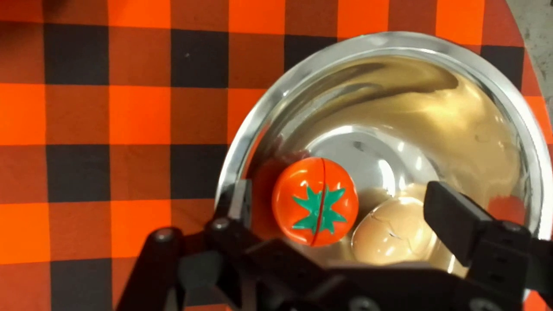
Measured across, the tomato comes to 5.6 cm.
The distance between the lens and the tomato is 20.3 cm.
From the camera's viewpoint, the closer of the shiny silver bowl and the brown egg is the shiny silver bowl.
